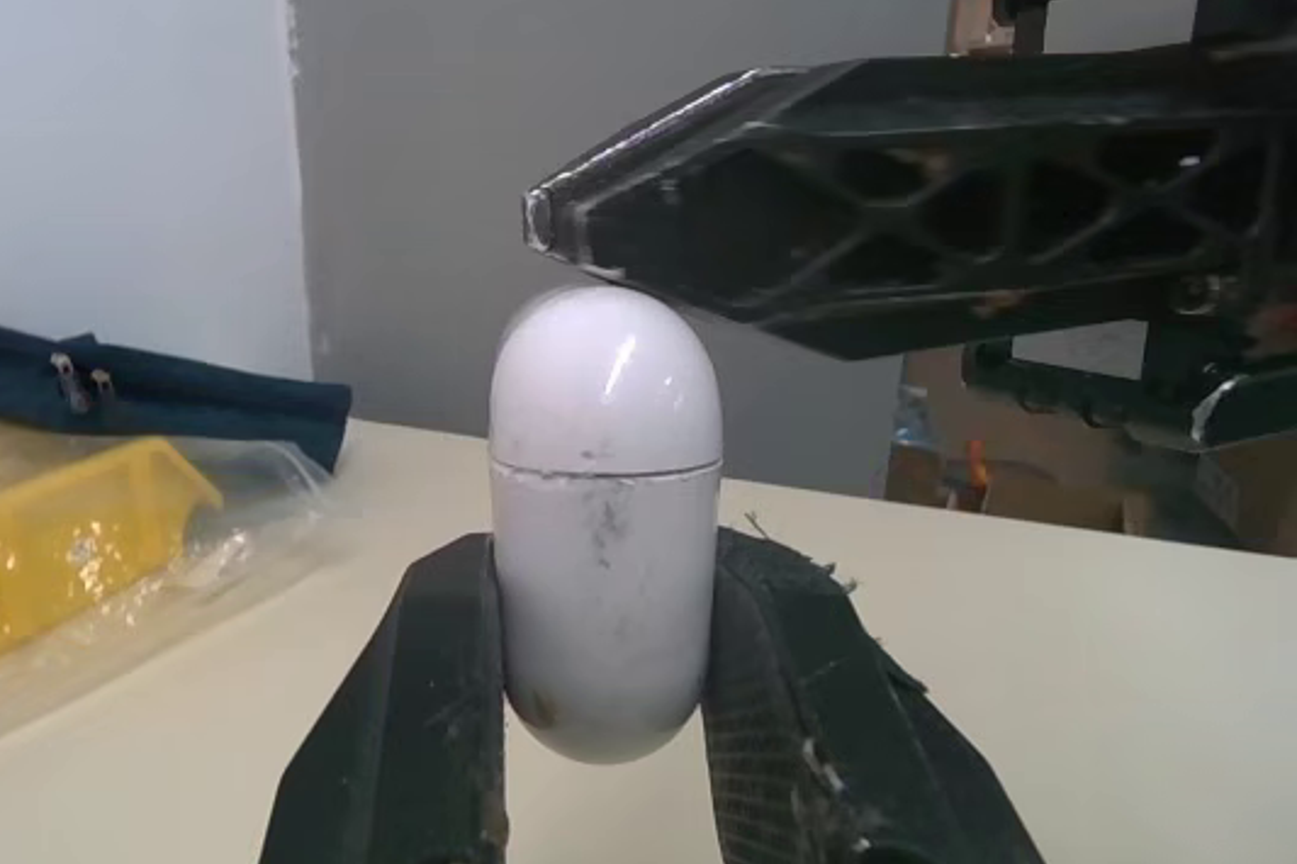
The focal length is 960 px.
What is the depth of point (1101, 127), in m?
0.090
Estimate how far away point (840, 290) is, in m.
0.093
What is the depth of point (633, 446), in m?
0.078
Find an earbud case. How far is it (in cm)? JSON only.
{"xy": [604, 526], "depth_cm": 7.8}
